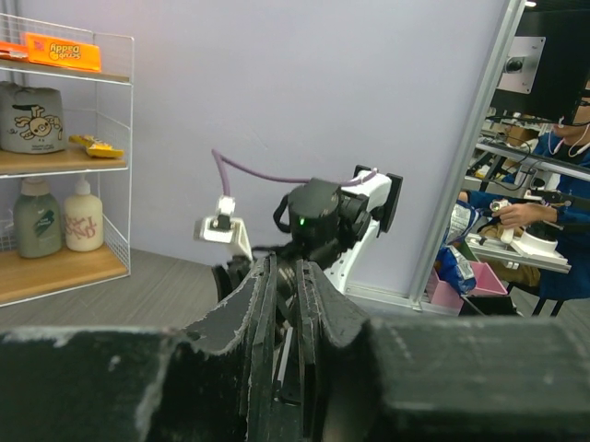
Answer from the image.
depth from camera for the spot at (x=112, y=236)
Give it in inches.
33.6 in
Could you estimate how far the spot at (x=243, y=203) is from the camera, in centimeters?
86.7 cm
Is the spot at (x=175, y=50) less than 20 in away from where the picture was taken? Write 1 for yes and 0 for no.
0
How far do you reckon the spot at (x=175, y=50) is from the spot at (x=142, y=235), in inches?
17.8 in
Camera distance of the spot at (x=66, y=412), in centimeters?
2.9 cm
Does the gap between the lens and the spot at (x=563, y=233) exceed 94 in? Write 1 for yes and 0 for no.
0
